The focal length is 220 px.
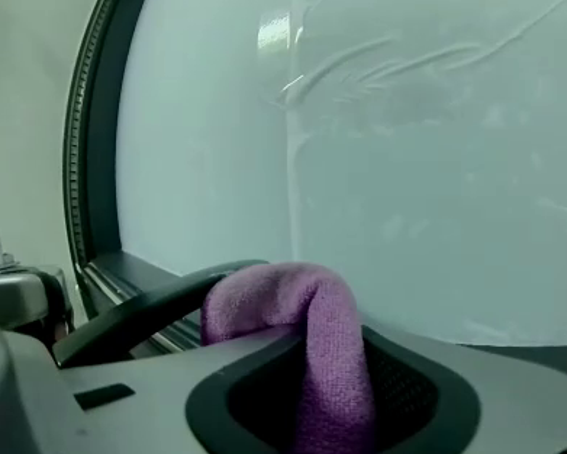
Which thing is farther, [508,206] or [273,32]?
[273,32]

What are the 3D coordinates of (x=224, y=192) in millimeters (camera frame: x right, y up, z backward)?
(-58, 33, -215)

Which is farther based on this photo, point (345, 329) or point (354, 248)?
point (354, 248)

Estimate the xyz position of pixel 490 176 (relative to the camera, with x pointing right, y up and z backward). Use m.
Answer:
(0.123, 0.031, -0.092)

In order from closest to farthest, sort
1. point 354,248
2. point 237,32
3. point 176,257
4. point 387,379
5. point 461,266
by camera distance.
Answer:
point 387,379 → point 461,266 → point 354,248 → point 237,32 → point 176,257

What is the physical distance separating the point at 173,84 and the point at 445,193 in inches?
12.84

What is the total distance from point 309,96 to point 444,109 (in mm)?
98

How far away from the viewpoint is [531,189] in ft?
0.252

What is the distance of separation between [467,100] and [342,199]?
0.355ft

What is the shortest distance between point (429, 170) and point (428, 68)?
2.77 inches

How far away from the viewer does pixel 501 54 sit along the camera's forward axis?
0.070 metres

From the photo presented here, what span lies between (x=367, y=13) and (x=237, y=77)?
0.422 feet

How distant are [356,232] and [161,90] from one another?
315 mm

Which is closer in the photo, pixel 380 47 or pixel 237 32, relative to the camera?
pixel 380 47

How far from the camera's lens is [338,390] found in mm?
73

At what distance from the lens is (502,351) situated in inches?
3.70

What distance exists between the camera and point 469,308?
109 millimetres

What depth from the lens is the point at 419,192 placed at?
0.391 feet

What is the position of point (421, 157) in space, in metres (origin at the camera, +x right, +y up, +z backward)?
(0.085, 0.045, -0.115)

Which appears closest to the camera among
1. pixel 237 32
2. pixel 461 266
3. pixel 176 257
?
pixel 461 266

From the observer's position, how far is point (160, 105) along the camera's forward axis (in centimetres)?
27.1

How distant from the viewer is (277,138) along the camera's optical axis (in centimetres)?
17.3

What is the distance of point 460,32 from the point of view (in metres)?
0.082
